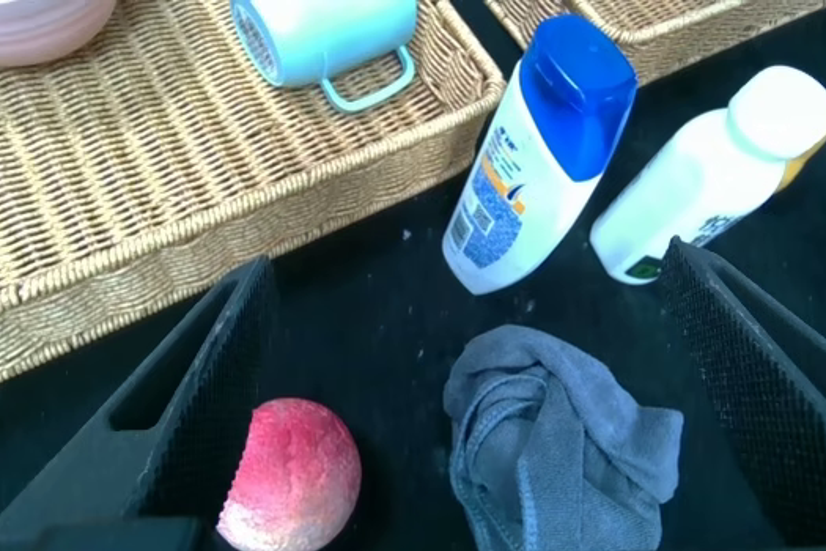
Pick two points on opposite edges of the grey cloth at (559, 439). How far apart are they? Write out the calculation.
True span ≈ 10.9 cm
Opposite edges: (454, 441), (681, 437)
Span in pixels = √((681 − 454)² + (441 − 437)²) = 227 px
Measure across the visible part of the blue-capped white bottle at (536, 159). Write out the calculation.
True span ≈ 5.4 cm
Opposite edges: (486, 137), (596, 185)
Span in pixels = √((596 − 486)² + (185 − 137)²) = 120 px
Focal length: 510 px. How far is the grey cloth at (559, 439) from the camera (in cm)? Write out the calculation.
Distance from the camera = focal length × true span / span in pixels = 510 × 10.9 / 227 = 24.5 cm
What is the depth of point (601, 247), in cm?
34.0
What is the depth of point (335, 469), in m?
0.21
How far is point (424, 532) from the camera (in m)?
0.26
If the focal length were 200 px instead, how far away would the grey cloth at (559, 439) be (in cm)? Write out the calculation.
Distance from the camera = focal length × true span / span in pixels = 200 × 10.9 / 227 = 9.6 cm
